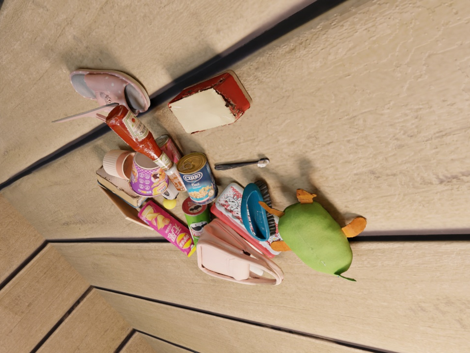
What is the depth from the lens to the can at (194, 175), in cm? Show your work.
Edge pixels: (188, 154), (209, 203)
Actual size parallel to the image plane ≈ 13.1 cm
Size in the image = √((209 - 188)² + (203 - 154)²) = 53 px
Focal length ≈ 450 px
Depth = focal length × actual size / size in the image = 450 × 13.1 / 53 = 111.2 cm
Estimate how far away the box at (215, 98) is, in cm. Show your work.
Edge pixels: (176, 119), (246, 90)
Actual size parallel to the image plane ≈ 14.8 cm
Size in the image = √((246 - 176)² + (119 - 90)²) = 76 px
Depth = focal length × actual size / size in the image = 450 × 14.8 / 76 = 87.6 cm
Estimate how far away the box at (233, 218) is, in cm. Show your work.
Edge pixels: (215, 201), (280, 252)
Actual size parallel to the image plane ≈ 20.5 cm
Size in the image = √((280 - 215)² + (252 - 201)²) = 83 px
Depth = focal length × actual size / size in the image = 450 × 20.5 / 83 = 111.1 cm
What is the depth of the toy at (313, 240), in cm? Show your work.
Edge pixels: (259, 202), (354, 280)
Actual size parallel to the image plane ≈ 25.9 cm
Size in the image = √((354 - 259)² + (280 - 202)²) = 123 px
Depth = focal length × actual size / size in the image = 450 × 25.9 / 123 = 94.8 cm
